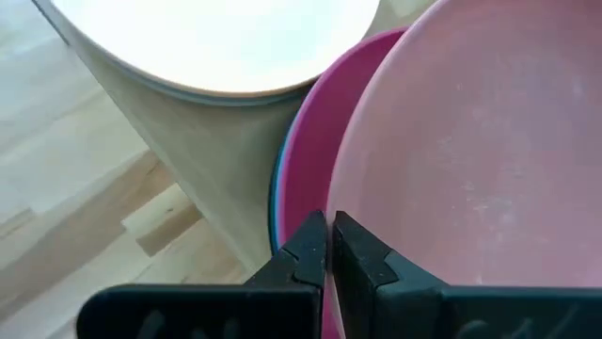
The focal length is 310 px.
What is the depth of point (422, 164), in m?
0.12
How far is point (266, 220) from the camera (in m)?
0.18
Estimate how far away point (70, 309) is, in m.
0.26
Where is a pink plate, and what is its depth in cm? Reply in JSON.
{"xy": [318, 126], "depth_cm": 15.8}
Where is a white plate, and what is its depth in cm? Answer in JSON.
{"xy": [230, 48], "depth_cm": 17.4}
